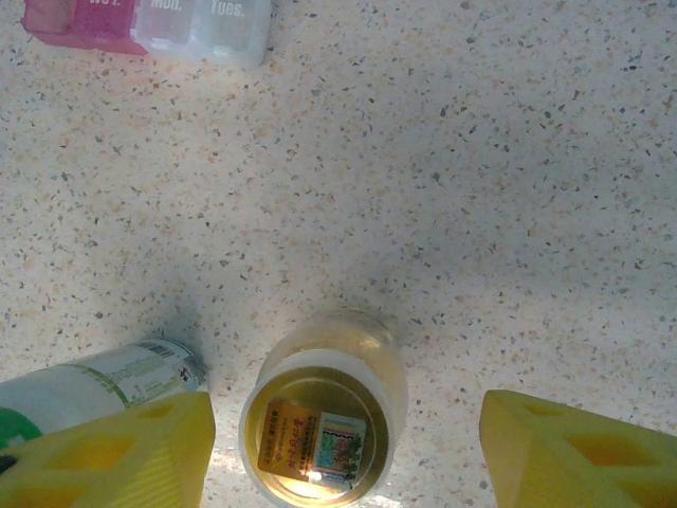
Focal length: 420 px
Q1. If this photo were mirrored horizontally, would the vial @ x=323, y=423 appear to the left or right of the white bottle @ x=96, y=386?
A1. Left

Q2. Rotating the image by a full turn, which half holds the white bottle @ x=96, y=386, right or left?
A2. Left

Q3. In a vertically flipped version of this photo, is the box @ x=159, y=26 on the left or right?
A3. Left

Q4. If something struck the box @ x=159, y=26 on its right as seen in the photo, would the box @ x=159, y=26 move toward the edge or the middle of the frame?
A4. The edge

